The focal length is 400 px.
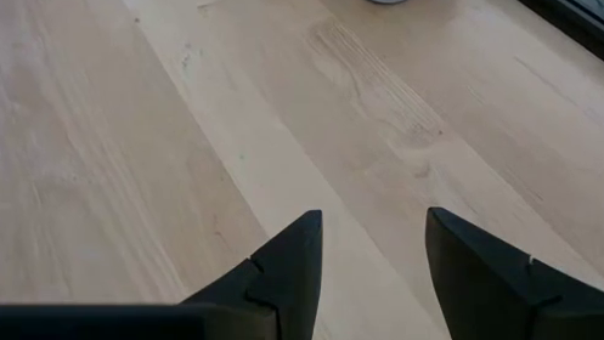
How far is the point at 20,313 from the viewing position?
0.038 metres

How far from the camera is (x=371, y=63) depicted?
29.1 centimetres

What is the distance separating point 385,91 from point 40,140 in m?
0.223

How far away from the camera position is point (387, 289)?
20.2cm

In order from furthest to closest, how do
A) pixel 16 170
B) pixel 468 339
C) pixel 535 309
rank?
1. pixel 16 170
2. pixel 468 339
3. pixel 535 309

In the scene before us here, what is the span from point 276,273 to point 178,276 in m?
0.153

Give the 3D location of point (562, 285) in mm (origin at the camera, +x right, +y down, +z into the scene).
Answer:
(42, 19, 60)

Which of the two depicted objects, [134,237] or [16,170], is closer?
[134,237]

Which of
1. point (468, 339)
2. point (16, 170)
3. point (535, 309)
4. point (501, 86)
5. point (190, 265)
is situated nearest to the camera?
point (535, 309)

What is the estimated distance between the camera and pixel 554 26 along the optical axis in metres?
0.319

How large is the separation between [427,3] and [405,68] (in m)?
0.090

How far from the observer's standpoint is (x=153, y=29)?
12.12 inches

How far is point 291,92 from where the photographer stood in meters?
0.274

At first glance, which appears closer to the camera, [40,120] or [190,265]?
[190,265]

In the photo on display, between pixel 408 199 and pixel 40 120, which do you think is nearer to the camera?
pixel 408 199

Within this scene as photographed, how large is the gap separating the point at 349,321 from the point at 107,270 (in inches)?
4.89

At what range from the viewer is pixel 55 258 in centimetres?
21.2

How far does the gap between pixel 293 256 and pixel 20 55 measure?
30.8cm

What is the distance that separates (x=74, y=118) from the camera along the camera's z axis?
26.1 centimetres

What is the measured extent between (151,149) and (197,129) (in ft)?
0.098

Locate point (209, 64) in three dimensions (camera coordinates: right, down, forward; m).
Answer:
(-0.066, -0.076, 0.288)

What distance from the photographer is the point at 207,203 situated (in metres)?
0.229

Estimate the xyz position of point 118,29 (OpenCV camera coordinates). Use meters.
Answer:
(-0.139, -0.107, 0.307)
